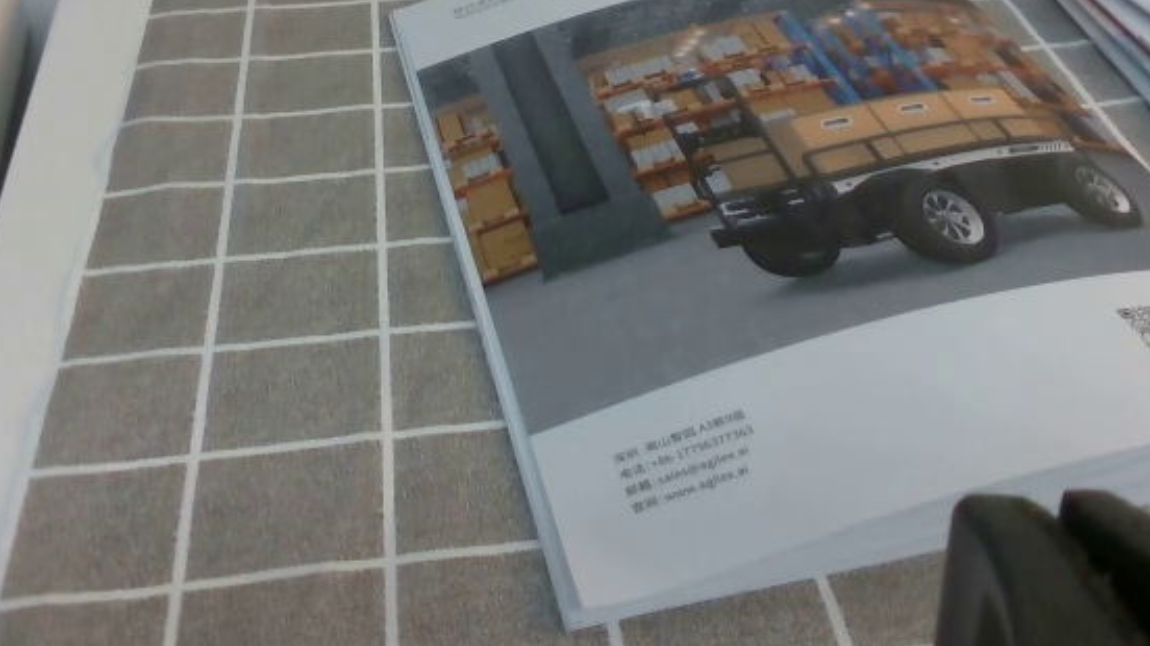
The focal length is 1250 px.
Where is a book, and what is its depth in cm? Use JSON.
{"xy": [921, 294], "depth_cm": 32.9}
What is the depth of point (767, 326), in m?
0.33
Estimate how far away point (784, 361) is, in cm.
31.8
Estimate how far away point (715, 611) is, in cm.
28.0
